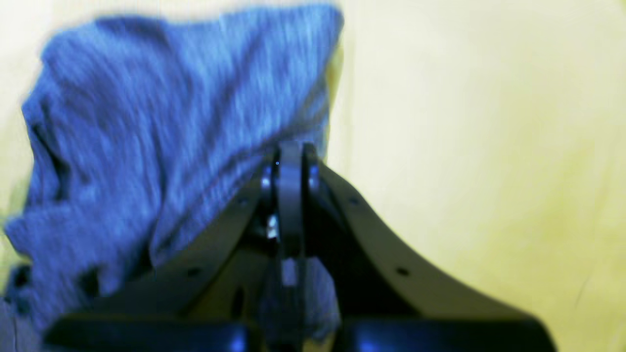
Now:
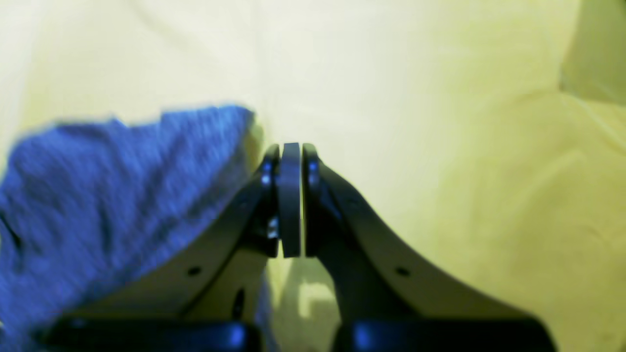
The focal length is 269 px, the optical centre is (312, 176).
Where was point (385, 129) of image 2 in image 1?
[494, 87]
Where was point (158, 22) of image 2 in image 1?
out of view
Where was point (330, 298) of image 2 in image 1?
hidden
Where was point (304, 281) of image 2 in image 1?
hidden
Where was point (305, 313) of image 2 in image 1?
hidden
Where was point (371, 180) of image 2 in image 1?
[466, 148]
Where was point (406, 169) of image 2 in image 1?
[513, 140]
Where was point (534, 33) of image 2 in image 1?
out of view
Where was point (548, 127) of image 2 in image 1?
out of view
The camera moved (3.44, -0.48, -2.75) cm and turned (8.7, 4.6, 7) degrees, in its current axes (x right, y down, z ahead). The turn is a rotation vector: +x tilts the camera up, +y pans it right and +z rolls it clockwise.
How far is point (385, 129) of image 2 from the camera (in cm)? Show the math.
Match in image 1: (494, 87)
Lens distortion: small
Corrected for the turn = (494, 87) rotated by (-8.7, -4.6, -7) degrees = (449, 115)
Disparity in x = 449 − 385 = 64 px
Pixels from centre = 449 − 312 = 137 px
Depth = (focal length × move right − pixels from centre × move ahead) ÷ disparity = (269 × 3.44 − 137 × (-2.75)) ÷ 64 = (925.36 − (-376.75)) ÷ 64 = 1302.11 ÷ 64 = 20.3 cm
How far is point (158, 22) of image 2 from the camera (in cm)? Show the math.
Match in image 1: out of view, so can't triangulate
Estimated depth ≈ 23.1 cm
